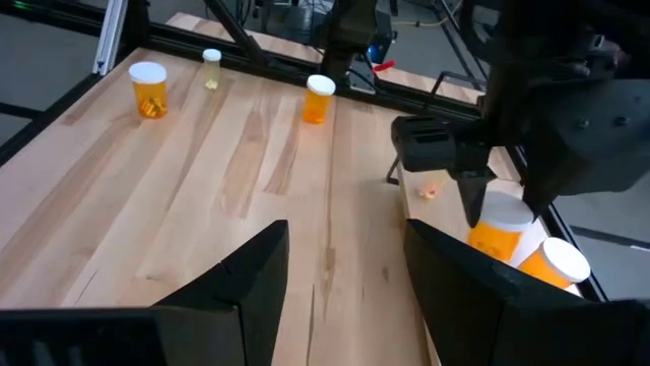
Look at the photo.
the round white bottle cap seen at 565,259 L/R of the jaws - right
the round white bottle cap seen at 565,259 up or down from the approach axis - down
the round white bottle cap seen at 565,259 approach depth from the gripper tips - 0.17 m
